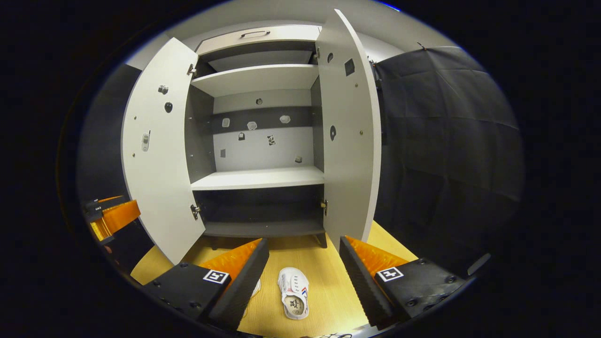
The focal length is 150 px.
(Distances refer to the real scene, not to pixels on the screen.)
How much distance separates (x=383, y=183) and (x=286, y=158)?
775 millimetres

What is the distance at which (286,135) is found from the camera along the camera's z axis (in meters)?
0.69

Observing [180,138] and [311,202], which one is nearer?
[180,138]

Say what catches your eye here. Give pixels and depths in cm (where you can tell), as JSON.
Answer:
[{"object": "low bottom shelf", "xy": [263, 228], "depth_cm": 50.3}, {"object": "white shoe", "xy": [293, 298]}]

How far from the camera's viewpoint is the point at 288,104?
657mm

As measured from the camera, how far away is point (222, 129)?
2.123 feet

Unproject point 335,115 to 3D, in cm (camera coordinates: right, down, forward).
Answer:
(8.2, -15.1, 31.9)

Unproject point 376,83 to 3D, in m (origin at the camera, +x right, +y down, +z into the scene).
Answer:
(0.612, -0.817, 0.891)

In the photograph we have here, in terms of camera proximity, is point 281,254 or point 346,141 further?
point 281,254

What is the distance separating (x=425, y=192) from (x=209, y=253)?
121.8 cm

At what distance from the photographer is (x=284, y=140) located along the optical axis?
2.292 ft

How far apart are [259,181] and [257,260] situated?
1.265 ft

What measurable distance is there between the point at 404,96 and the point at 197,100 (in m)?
1.19

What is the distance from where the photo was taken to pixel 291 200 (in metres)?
0.78

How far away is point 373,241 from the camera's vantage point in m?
0.55

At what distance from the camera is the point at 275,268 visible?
1.410ft

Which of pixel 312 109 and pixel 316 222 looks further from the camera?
pixel 312 109

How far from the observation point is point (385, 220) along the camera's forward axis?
99.3cm
